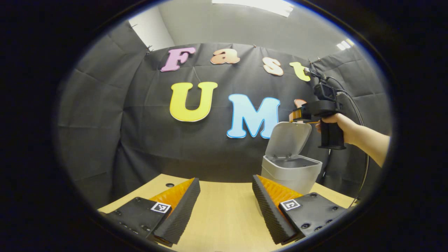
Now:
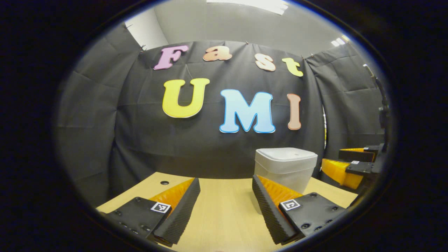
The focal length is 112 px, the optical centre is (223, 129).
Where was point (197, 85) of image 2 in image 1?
[205, 88]
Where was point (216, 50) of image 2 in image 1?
[224, 53]
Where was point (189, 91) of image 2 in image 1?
[197, 94]
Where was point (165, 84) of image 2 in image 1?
[172, 86]
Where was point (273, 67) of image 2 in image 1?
[281, 72]
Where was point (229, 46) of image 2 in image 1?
[236, 48]
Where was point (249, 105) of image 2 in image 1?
[256, 110]
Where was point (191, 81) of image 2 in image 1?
[198, 84]
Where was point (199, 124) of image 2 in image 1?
[206, 128]
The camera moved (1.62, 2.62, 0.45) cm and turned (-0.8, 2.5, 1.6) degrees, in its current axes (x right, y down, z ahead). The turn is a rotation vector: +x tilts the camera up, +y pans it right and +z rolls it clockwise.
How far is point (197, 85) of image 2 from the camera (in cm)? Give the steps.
Same point in image 1: (205, 88)
Lens distortion: too large to triangulate
Estimated depth ≈ 77.6 cm
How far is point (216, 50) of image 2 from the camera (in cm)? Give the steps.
Same point in image 1: (224, 53)
Lens distortion: too large to triangulate
Estimated depth ≈ 83.7 cm
